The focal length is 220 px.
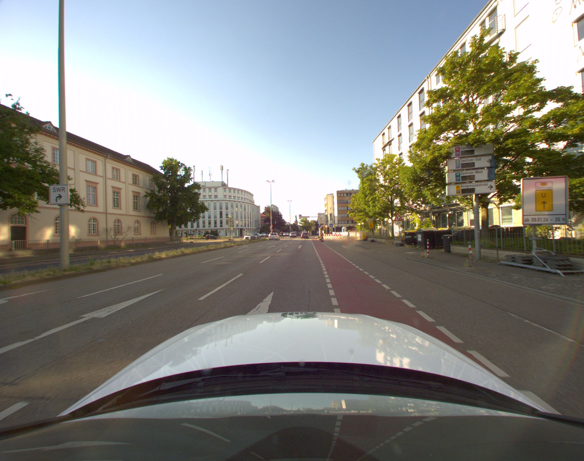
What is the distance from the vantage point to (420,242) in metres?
16.3

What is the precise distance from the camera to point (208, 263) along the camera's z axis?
437 inches

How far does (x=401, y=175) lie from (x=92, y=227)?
3610 cm

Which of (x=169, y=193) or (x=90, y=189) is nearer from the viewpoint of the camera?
(x=90, y=189)

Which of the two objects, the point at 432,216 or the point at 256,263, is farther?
the point at 432,216

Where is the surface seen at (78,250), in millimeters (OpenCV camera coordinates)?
(-22375, 2209, 22473)

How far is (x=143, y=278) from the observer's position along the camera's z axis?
25.1 ft

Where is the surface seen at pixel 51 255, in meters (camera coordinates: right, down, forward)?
(-22.54, 2.35, 20.10)

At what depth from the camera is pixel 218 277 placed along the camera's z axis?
7265 millimetres

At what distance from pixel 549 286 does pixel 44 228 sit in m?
37.3

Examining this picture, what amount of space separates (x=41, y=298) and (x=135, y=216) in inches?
1410

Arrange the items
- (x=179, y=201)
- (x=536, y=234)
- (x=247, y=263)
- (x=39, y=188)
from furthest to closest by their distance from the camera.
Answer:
(x=179, y=201) > (x=39, y=188) > (x=536, y=234) > (x=247, y=263)

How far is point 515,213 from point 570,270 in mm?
2185

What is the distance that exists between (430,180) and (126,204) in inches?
1568

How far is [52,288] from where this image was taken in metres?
6.34

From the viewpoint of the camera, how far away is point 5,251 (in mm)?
20097

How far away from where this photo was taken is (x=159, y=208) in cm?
3605

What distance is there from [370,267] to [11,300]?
10703mm

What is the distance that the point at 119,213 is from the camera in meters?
32.4

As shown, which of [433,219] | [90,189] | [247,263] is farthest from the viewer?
[90,189]

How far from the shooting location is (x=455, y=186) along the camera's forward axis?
998 cm

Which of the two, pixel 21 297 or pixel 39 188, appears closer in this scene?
pixel 21 297

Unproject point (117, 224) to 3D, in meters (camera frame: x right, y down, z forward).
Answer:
(-26.13, -0.66, 31.97)
